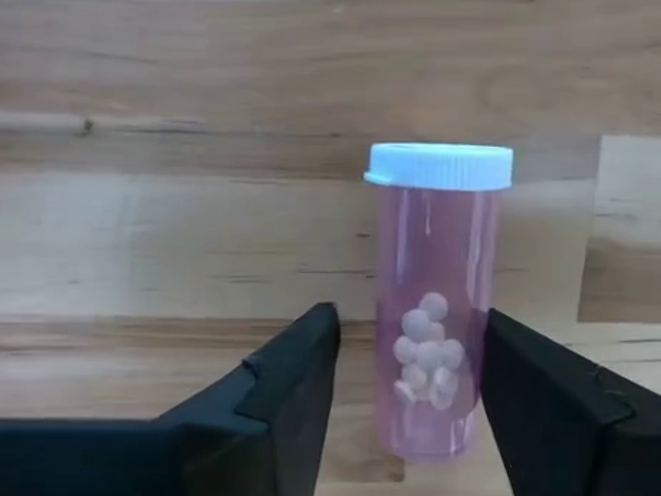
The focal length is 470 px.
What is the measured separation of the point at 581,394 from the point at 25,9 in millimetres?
123

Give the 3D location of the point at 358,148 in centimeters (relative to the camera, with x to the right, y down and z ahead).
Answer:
(0.6, -2.1, 10.1)

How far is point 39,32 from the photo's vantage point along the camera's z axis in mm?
98

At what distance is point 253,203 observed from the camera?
0.104 meters

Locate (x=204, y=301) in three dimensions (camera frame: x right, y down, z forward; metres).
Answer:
(-0.029, 0.012, 0.110)

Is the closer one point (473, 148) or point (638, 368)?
point (473, 148)

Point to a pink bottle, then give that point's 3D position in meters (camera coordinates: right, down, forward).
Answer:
(434, 305), at (0.020, 0.011, 0.088)

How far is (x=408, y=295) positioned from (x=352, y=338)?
0.027 metres

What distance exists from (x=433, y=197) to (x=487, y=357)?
0.036 metres

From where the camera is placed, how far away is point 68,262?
10.9 centimetres

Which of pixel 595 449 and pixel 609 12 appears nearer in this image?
pixel 595 449

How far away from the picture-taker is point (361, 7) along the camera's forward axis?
0.310ft

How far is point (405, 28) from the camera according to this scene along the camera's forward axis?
0.312ft

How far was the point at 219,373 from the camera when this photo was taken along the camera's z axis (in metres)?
0.114

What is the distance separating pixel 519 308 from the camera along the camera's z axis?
0.354 feet

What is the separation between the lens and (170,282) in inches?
4.29

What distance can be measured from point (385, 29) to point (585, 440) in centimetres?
8.3
